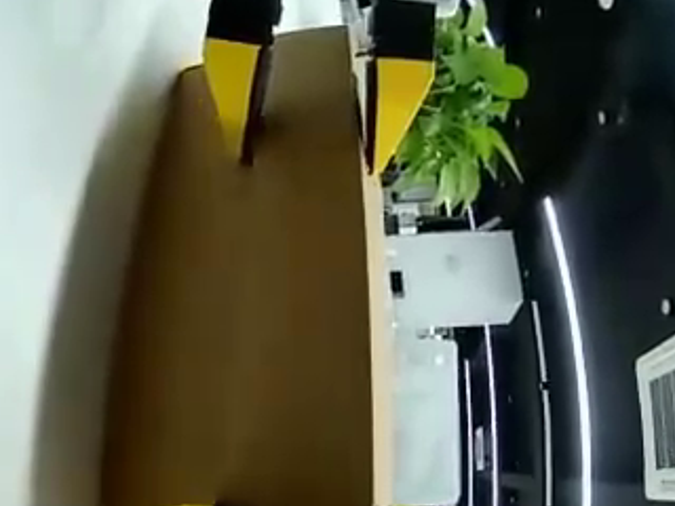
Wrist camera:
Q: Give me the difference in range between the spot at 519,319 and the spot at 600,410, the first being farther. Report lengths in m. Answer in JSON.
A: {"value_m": 2.09}
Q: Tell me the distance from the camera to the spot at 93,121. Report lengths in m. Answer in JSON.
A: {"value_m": 0.14}
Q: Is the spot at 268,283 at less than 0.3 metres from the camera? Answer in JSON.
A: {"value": true}
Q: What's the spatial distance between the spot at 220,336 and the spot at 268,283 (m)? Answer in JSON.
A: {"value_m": 0.02}
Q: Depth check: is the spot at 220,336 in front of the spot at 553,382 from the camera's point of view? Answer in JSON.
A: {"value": true}
